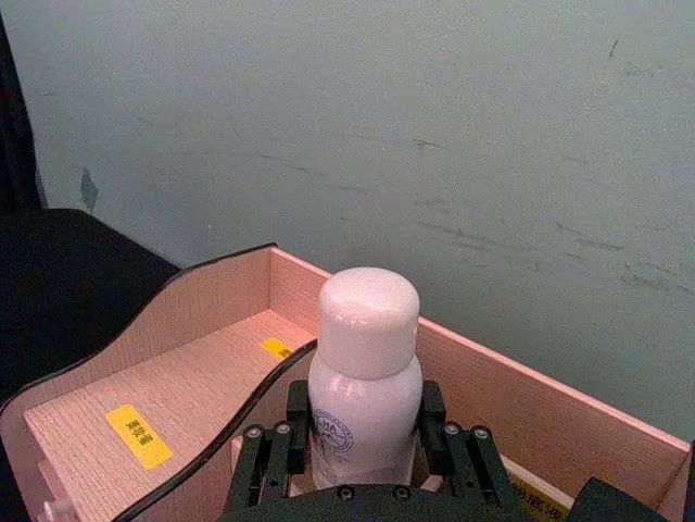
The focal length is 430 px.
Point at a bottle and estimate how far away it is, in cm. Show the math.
Pixel: (365, 374)
Opposite edges: (308, 379), (421, 376)
Apparent size = √((421 - 308)² + (379 - 376)²) = 113 px
Physical size ≈ 3.8 cm
Distance from the camera = focal length × physical size / apparent size = 430 × 3.8 / 113 = 14.5 cm
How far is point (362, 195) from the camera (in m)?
0.36
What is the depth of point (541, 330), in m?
0.30
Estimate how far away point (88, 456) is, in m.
0.21
